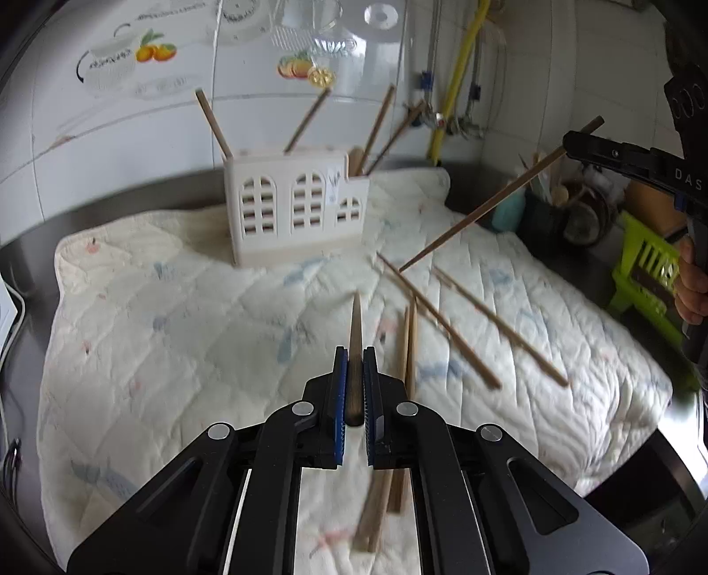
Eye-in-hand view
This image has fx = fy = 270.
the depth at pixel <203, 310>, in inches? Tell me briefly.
Looking through the camera, pixel <203, 310> is about 10.2in away.

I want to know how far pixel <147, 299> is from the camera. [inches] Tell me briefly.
In this image, the depth of pixel <147, 299> is roughly 10.1in.

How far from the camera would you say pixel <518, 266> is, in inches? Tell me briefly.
In this image, the depth of pixel <518, 266> is roughly 16.1in.

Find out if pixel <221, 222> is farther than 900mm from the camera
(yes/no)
no

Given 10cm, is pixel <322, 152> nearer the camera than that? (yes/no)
no

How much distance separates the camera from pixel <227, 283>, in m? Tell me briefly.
The camera sees pixel <227, 283> at a depth of 0.301m.

